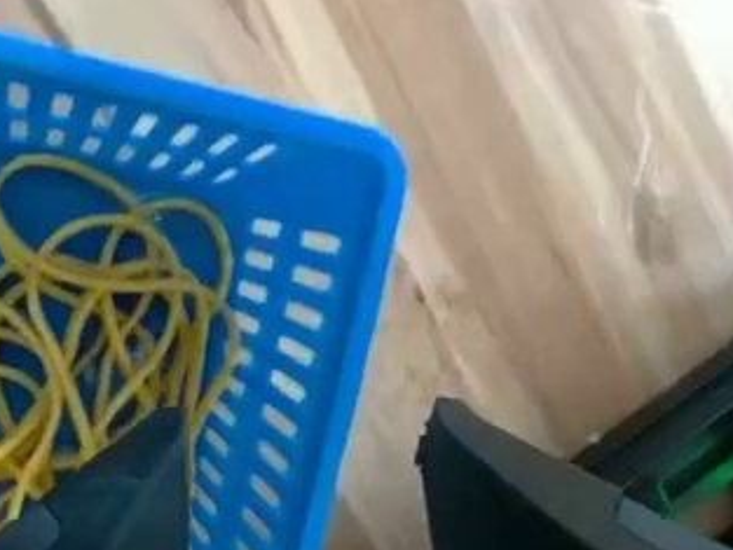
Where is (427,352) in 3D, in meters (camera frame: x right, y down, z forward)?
(0.015, 0.020, 0.203)

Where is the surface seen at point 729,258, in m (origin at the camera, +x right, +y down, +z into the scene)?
(0.103, -0.004, 0.237)

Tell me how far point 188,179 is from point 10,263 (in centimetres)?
4.2

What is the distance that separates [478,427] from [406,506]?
11.9 centimetres

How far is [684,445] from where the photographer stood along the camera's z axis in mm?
215

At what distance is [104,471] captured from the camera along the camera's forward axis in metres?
0.07

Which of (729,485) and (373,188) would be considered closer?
(373,188)

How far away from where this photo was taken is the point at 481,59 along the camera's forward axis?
0.20 m

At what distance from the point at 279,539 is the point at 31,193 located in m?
0.09

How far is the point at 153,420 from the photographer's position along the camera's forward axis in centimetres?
9.1

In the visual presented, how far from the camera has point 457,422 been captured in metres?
0.10

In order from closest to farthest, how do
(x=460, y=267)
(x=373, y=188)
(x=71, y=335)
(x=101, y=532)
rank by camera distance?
(x=101, y=532), (x=373, y=188), (x=71, y=335), (x=460, y=267)

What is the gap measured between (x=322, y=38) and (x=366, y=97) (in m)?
0.02

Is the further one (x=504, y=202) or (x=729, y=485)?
(x=729, y=485)

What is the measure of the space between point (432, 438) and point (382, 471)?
106mm

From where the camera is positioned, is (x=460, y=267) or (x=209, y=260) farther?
(x=460, y=267)

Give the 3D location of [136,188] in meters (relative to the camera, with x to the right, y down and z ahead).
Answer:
(-0.050, -0.019, 0.161)

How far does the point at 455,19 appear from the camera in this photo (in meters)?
0.19

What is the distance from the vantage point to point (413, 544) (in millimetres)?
210

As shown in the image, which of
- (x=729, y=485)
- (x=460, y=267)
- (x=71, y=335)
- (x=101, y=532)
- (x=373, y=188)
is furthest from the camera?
(x=729, y=485)

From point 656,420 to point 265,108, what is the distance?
6.27 inches

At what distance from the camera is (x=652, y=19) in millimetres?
215

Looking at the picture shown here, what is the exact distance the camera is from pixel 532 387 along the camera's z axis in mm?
217
